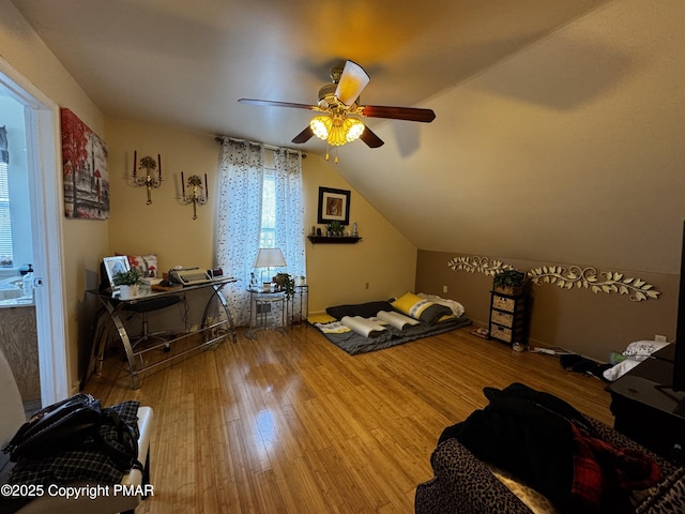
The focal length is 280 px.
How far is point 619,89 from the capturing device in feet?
5.44

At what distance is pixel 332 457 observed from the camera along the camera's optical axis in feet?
5.59

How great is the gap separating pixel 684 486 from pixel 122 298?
301 cm

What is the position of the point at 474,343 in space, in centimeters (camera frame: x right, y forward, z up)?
(170, 357, -111)

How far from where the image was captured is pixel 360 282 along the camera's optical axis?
4.79 m

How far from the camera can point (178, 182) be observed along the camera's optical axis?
3.27 metres

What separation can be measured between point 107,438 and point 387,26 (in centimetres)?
226

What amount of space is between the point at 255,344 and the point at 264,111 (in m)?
2.53

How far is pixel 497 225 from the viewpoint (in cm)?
335

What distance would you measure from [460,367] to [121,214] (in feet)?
13.0

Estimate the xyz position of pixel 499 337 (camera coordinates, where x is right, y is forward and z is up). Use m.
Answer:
(2.01, 3.56, -1.04)

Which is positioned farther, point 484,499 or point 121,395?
point 121,395

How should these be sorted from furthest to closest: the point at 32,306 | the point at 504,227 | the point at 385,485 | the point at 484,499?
1. the point at 504,227
2. the point at 32,306
3. the point at 385,485
4. the point at 484,499

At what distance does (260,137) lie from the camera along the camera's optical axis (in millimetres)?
3412

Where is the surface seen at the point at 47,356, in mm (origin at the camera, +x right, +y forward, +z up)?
(-2043, 1925, -686)

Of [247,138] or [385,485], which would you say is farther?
[247,138]

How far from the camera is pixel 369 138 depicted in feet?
6.93

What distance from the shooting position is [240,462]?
1.66 meters

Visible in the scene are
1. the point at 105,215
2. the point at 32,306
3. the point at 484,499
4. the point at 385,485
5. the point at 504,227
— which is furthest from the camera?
the point at 504,227

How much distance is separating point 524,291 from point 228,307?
3.84 metres

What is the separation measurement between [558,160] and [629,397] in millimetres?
1842

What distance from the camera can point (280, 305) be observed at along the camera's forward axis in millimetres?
3949

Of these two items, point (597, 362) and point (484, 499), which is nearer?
point (484, 499)
